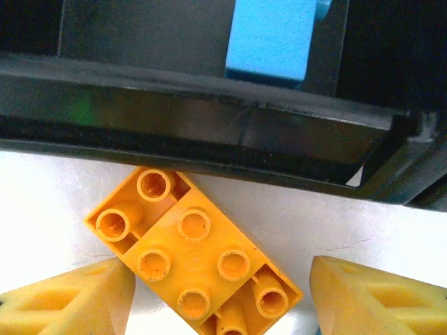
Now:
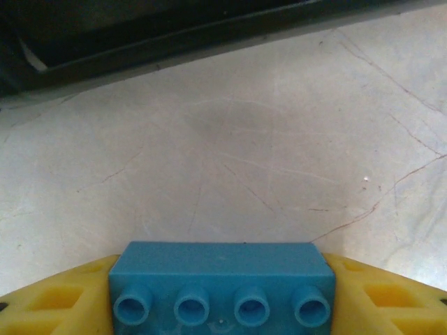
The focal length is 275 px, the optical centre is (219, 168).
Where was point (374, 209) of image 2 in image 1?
out of view
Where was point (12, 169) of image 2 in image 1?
[260, 210]
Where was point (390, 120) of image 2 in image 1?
out of view
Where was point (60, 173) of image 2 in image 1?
[297, 228]
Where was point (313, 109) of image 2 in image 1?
out of view
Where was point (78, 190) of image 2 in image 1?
[304, 248]
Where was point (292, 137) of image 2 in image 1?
out of view
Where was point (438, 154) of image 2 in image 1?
out of view
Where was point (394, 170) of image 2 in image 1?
out of view
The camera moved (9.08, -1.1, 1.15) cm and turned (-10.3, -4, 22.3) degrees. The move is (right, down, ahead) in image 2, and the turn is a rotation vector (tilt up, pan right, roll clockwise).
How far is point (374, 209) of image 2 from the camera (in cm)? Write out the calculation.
Match in image 1: out of view, so can't triangulate
Depth ≈ 9.2 cm
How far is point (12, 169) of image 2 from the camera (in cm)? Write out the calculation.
Match in image 1: (260, 210)
Lens distortion: small
With the camera's turn undone = (260, 210) rotated by (10.3, 4, -22.3) degrees = (283, 139)
Shift in x = 283 - 12 = 271 px
Pixels from centre = 283 - 219 = 64 px
Depth = (focal length · move right - pixels from centre · move ahead) / shift = (275 · 9.08 - 64 · 1.15) / 271 = (2497 - 73.6) / 271 = 2423.4 / 271 = 8.9 cm
